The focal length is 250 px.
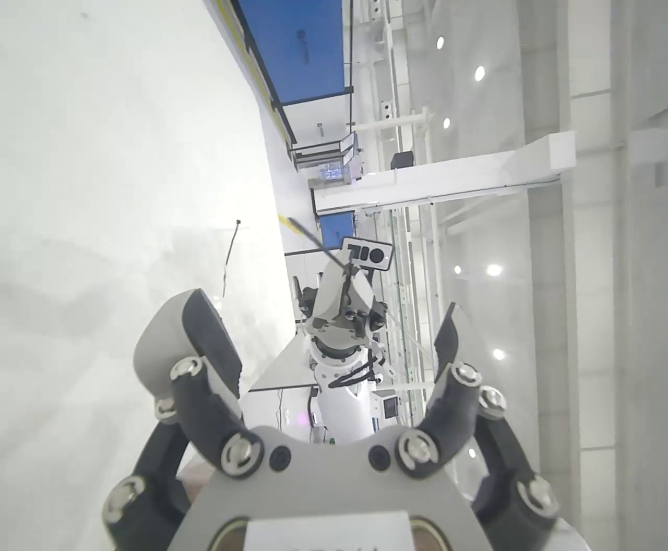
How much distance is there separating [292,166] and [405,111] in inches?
120.41

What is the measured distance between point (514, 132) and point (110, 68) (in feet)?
14.74

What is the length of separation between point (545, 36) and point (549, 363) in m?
4.15

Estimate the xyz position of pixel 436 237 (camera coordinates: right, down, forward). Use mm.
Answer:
(2158, -1100, 4798)

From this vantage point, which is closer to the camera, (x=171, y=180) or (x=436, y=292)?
(x=171, y=180)

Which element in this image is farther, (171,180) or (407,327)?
(407,327)

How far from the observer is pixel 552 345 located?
3062 mm

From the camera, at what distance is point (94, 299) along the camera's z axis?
0.489ft

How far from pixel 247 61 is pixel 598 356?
4649 mm

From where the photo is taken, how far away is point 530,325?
325.6 centimetres

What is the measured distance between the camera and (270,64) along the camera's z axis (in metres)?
2.23

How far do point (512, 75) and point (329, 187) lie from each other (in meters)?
2.84

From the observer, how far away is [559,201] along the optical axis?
2894 millimetres

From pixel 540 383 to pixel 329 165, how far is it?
4.43 m

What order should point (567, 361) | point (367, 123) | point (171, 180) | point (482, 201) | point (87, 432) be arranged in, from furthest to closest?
1. point (367, 123)
2. point (482, 201)
3. point (567, 361)
4. point (171, 180)
5. point (87, 432)

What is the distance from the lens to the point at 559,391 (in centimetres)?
303.0

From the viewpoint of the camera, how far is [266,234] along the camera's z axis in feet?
1.61

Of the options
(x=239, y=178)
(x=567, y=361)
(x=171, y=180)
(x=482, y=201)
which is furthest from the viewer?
(x=482, y=201)

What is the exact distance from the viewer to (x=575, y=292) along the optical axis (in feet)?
8.51

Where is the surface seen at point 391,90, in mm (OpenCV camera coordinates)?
(1175, -3854, 4488)

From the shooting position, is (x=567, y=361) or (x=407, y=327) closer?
(x=567, y=361)

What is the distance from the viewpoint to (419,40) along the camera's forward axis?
4.30 metres

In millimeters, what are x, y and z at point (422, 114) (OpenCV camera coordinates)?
(1664, -3195, 4232)
